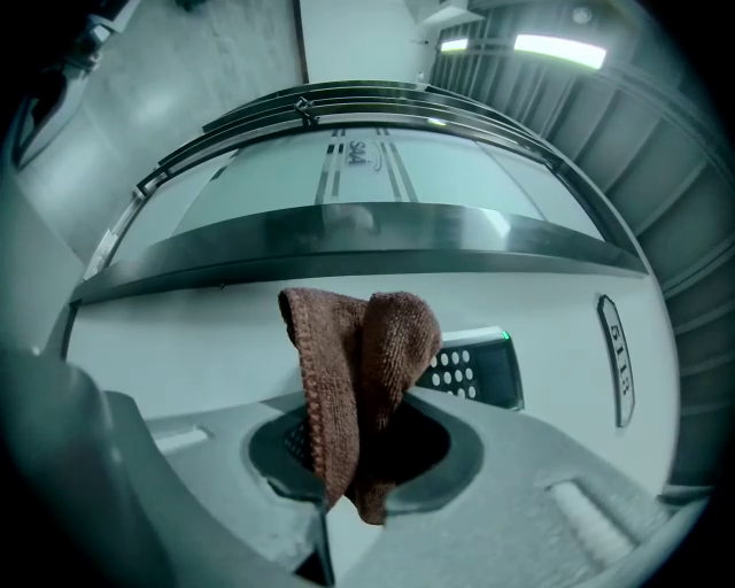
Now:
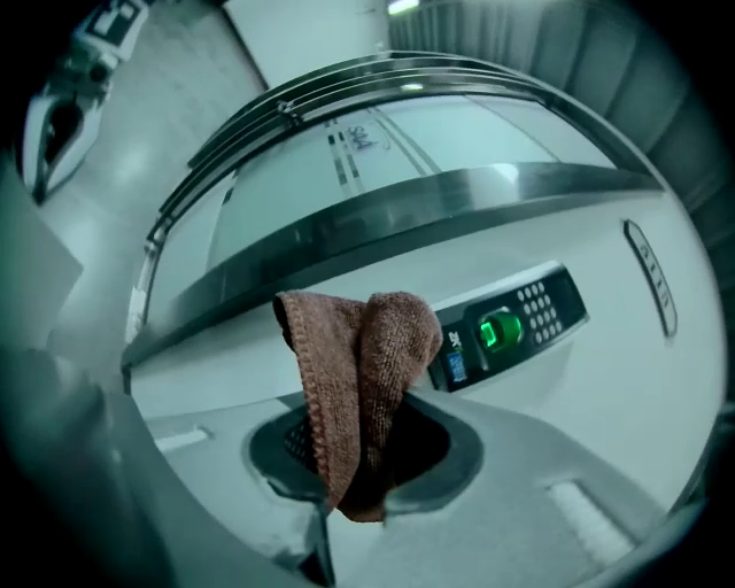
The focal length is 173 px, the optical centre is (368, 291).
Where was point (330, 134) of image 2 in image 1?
[332, 143]
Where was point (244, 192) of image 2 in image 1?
[236, 172]
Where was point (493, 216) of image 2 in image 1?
[444, 260]
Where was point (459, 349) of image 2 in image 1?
hidden
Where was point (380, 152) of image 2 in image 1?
[369, 171]
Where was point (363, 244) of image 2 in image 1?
[287, 255]
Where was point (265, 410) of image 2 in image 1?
on the gripper
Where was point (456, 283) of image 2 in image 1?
hidden
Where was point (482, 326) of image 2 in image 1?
hidden
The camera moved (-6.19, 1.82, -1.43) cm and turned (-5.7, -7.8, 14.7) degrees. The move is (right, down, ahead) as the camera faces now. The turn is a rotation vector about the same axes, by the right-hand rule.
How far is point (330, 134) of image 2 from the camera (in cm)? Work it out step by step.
In image 1: (332, 143)
Lens distortion: too large to triangulate
Depth by eye ≈ 48.8 cm
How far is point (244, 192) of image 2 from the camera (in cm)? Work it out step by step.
In image 1: (236, 172)
Lens distortion: too large to triangulate
Depth by eye ≈ 49.4 cm
